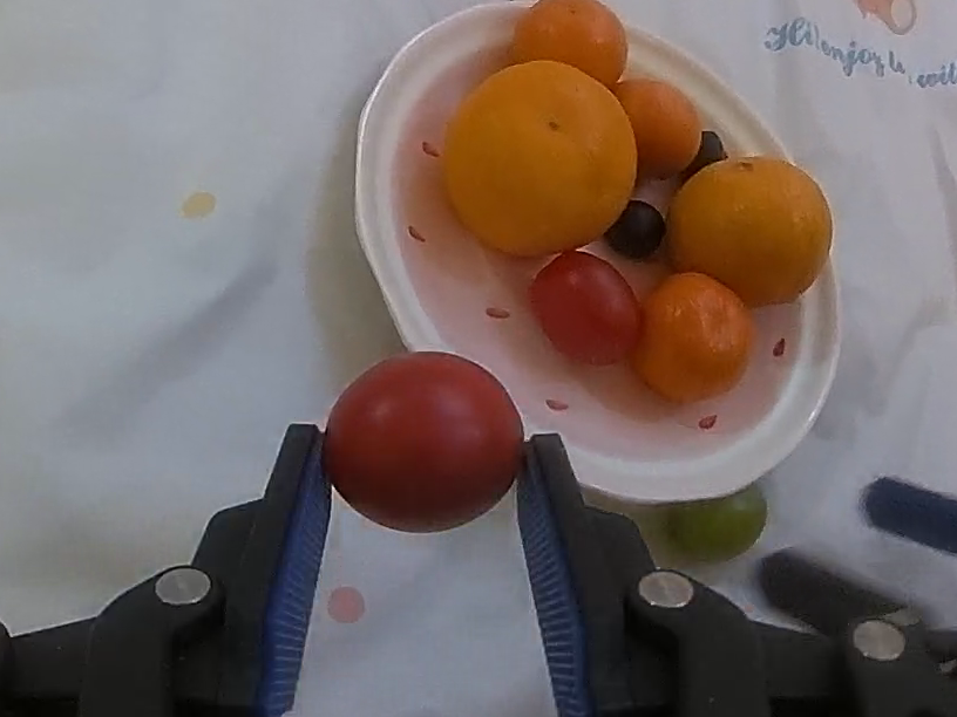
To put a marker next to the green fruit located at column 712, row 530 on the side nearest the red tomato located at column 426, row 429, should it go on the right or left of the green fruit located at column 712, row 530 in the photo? left
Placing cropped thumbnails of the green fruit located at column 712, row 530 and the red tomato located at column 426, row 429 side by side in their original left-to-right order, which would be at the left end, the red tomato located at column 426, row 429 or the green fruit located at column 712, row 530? the red tomato
